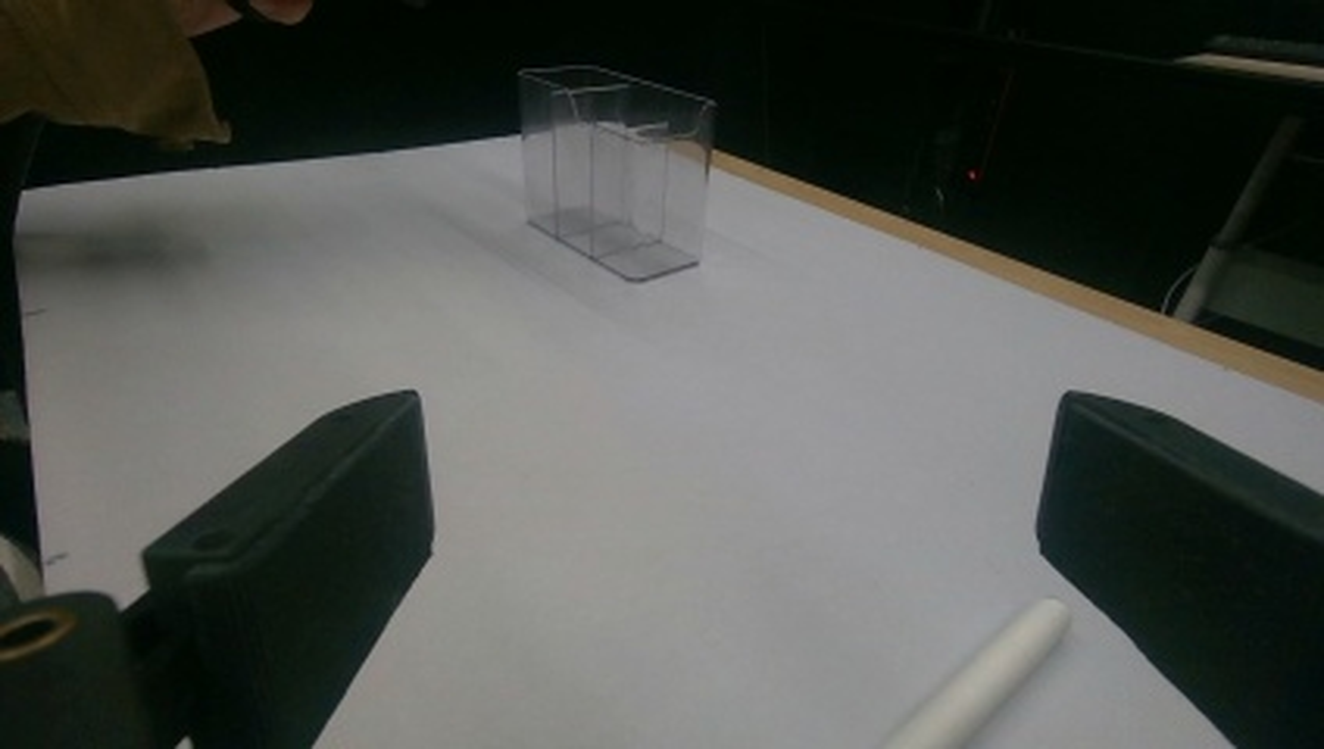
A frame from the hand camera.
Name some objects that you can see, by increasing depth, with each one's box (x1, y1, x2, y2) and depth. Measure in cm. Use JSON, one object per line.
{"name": "white pen", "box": [884, 599, 1071, 749], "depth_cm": 18.6}
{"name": "clear plastic organizer", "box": [518, 66, 715, 281], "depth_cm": 38.5}

